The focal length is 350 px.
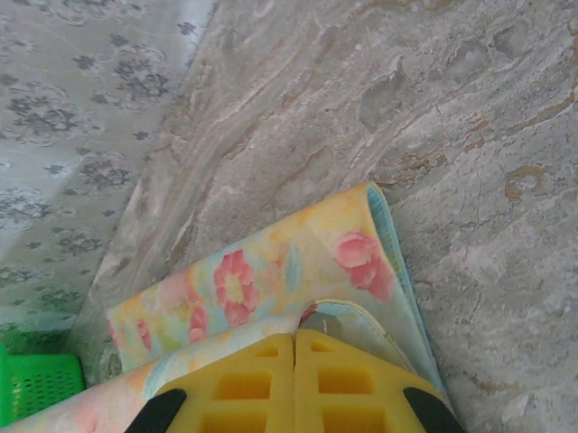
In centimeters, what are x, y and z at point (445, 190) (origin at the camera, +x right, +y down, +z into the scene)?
(6.8, -1.2, 15.5)

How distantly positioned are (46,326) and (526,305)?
610 mm

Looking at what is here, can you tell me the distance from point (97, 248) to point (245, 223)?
292 millimetres

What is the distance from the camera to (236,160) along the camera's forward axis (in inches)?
10.39

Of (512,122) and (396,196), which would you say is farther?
(396,196)

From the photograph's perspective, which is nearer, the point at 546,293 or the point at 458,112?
the point at 546,293

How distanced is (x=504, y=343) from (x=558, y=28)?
0.120 m

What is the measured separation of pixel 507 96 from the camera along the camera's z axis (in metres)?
0.139

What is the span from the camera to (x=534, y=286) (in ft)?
0.428

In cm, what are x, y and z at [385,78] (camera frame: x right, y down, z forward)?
(4.8, -7.0, 17.8)

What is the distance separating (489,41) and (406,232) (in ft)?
0.286

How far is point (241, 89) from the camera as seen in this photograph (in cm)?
26.2

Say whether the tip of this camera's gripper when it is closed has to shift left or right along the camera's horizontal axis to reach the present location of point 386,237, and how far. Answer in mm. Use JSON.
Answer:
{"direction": "right", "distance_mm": 44}

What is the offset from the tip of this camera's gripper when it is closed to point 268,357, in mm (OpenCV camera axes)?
(-6, -5, -17)

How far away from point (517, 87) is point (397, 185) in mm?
62

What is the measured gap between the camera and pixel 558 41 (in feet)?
0.419

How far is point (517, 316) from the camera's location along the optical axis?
134mm

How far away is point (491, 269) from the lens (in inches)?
5.54

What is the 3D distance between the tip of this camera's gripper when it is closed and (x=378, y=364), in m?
0.028

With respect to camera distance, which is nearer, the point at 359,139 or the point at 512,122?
the point at 512,122

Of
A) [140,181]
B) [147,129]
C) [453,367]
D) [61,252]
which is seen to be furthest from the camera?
[61,252]

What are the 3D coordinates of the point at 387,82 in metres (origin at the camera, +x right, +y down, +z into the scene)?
(0.049, -0.068, 0.177)

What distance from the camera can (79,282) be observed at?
481mm

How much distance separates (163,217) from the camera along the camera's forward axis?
343 millimetres

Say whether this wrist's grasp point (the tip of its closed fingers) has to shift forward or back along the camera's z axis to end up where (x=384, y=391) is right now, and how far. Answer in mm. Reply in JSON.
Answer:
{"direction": "back", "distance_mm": 30}

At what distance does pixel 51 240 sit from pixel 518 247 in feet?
1.480

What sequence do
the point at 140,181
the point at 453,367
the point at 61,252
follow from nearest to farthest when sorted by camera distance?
the point at 453,367 → the point at 140,181 → the point at 61,252
